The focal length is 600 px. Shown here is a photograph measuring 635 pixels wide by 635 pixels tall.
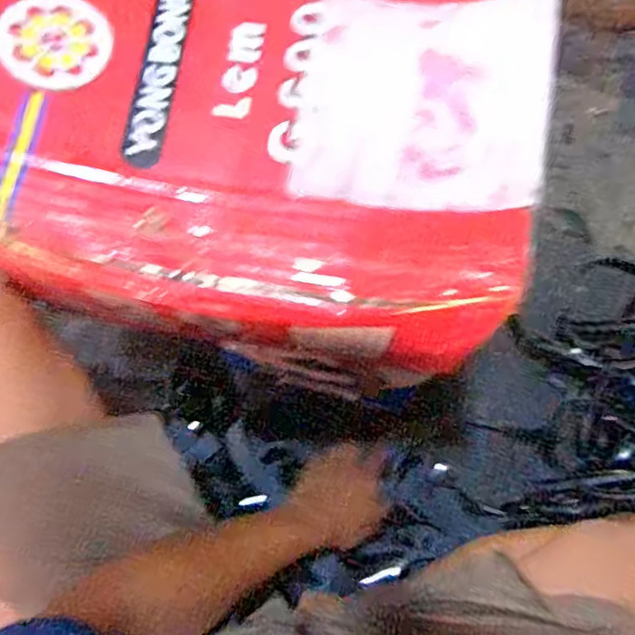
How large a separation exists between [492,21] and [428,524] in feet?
1.70

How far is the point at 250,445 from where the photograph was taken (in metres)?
0.60

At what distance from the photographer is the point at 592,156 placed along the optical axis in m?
0.92

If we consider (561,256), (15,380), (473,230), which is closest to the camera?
(473,230)

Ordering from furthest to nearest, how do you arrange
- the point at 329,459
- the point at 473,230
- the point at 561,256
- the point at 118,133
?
the point at 561,256, the point at 329,459, the point at 118,133, the point at 473,230

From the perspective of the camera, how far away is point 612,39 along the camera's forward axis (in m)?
0.96

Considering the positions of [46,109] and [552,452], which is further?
[552,452]

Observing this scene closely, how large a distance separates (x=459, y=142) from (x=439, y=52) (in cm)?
6.1

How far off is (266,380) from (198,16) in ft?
1.18

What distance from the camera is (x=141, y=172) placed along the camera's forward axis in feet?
1.15

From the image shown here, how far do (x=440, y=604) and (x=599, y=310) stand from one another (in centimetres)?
42.0

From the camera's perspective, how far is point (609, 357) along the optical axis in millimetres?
748

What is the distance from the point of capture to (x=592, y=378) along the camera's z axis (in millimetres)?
743

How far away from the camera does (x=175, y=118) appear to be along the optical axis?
1.172 ft

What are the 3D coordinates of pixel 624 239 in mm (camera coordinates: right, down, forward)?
(414, -106, 854)

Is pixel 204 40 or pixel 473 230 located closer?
pixel 473 230

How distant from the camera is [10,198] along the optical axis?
323mm

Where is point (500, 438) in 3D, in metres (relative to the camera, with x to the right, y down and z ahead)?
(0.216, 0.145, 0.740)

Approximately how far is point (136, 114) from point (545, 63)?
230mm

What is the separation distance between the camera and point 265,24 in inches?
14.51

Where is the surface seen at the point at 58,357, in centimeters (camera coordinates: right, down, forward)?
(-20.3, 3.1, 45.6)

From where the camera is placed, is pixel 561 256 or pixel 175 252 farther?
pixel 561 256
